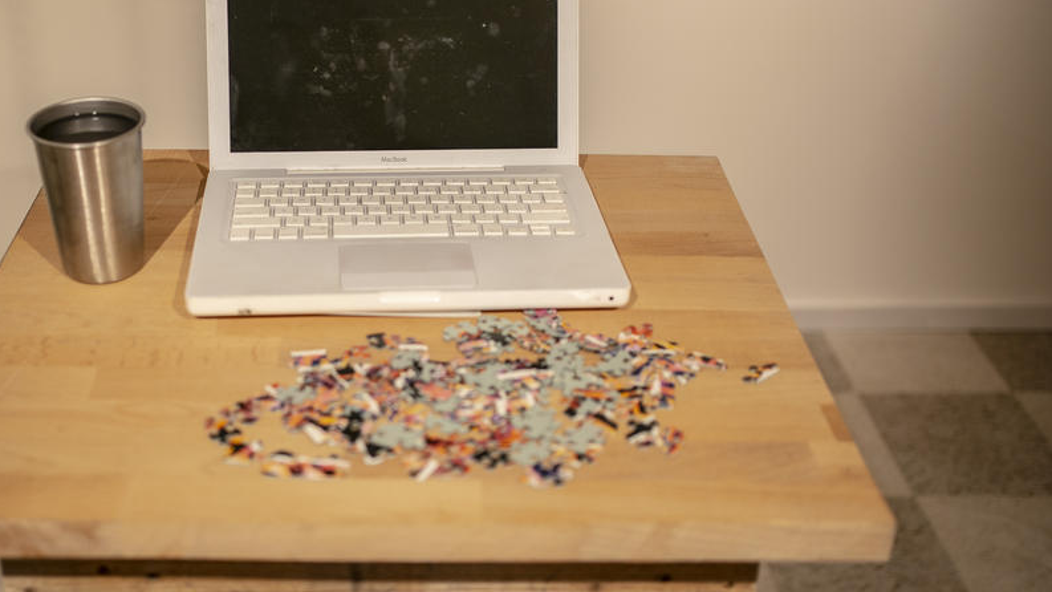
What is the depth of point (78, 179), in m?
1.208
